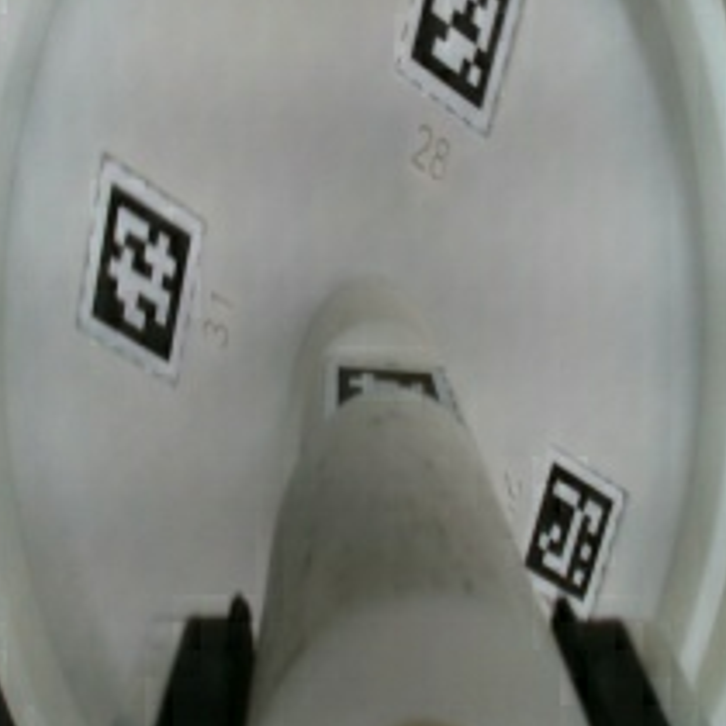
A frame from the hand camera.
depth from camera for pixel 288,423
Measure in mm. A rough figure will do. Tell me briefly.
Around 150 mm.

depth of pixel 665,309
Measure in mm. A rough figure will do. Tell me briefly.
Close to 154 mm.

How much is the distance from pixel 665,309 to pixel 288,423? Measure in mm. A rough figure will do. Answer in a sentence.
They're about 107 mm apart.

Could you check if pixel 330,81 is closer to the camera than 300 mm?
Yep

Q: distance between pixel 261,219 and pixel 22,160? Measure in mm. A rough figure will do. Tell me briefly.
Straight line: 56 mm.

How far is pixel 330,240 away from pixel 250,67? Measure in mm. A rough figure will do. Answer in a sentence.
It comes to 31 mm.

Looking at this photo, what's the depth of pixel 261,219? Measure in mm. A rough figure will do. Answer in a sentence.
The camera is 141 mm from pixel 261,219.

